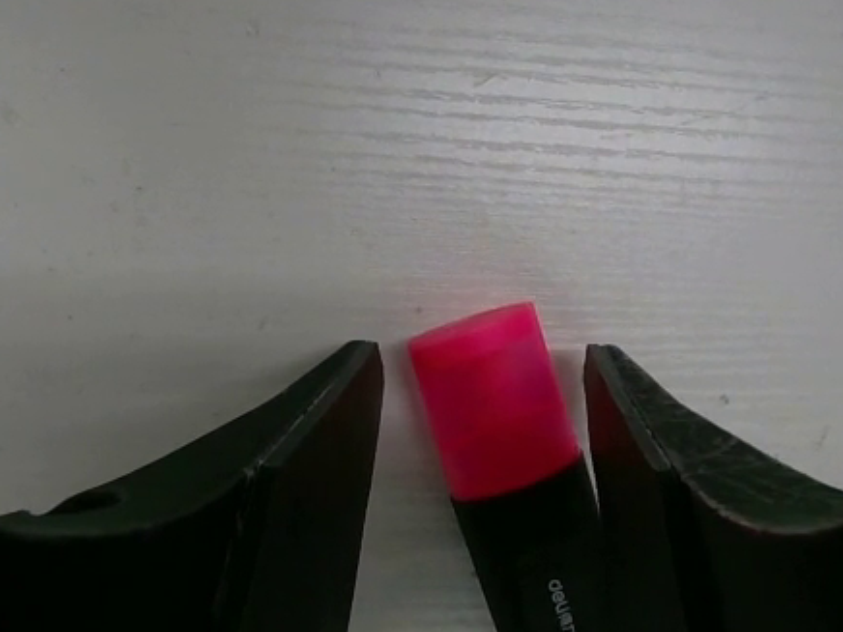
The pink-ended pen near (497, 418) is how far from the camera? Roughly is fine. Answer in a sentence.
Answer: That's 14 cm.
